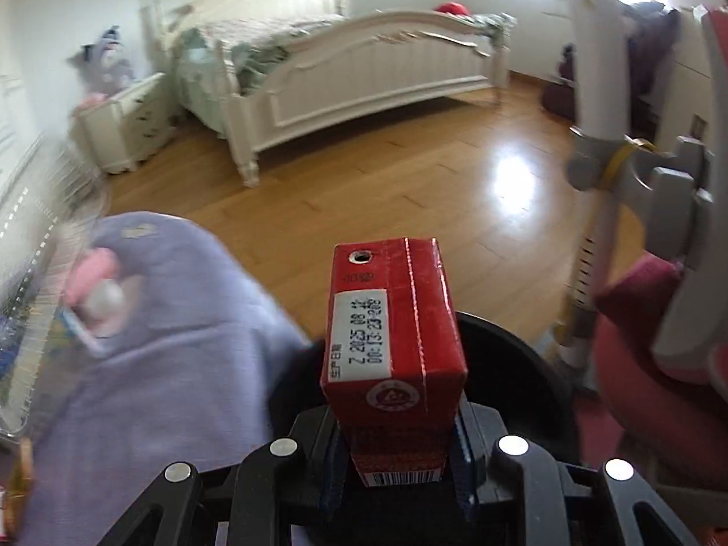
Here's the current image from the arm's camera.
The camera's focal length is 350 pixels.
Looking through the camera, the red drink carton @ 395,371 is about 0.07m away.
The red drink carton @ 395,371 has a width of 0.03m.
